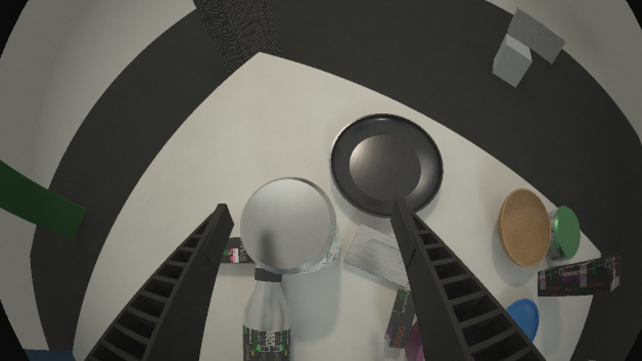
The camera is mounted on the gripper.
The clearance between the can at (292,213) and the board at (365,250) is 9mm.
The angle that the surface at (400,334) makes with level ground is 1°.
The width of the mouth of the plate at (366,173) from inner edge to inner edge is 143mm.
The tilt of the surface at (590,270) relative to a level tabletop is 89°.
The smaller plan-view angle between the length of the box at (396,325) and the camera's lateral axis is 74°.
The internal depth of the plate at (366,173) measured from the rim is 18mm.
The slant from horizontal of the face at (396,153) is 0°.
